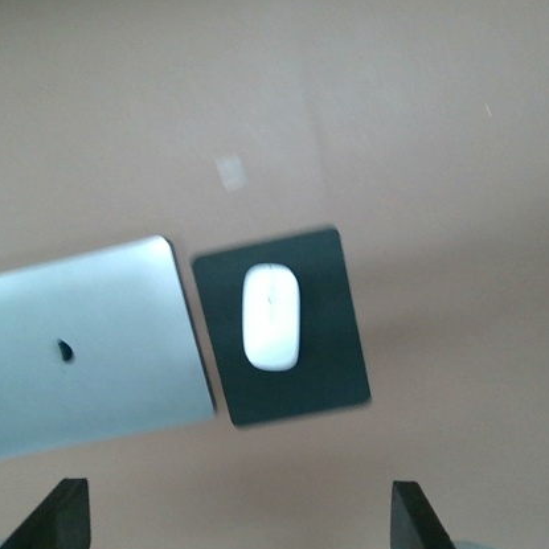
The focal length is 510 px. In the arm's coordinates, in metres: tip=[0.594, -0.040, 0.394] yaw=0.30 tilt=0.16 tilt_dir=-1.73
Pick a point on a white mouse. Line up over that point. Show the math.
White mouse: pixel (271, 287)
Where the gripper would land: (290, 272)
Error right in the image ≈ -0.019 m
Error up in the image ≈ -0.015 m
Image right, in the arm's axes = (cos(yaw), sin(yaw)) = (cos(0.30), sin(0.30)) = (0.955, 0.296)
Image up, in the arm's axes = (-sin(yaw), cos(yaw)) = (-0.296, 0.955)
Move = error right × image right + error up × image up = -0.019 × (0.955, 0.296) + (-0.015) × (-0.296, 0.955) = (-0.014, -0.020) m
Goal = tip + move = (0.594, -0.040) + (-0.014, -0.020) = (0.580, -0.060) m
Length of the move = √((-0.014)² + (-0.020)²) = 0.024 m
Already lined up (within 0.02 m)? 0.024 ≥ 0.02, so no
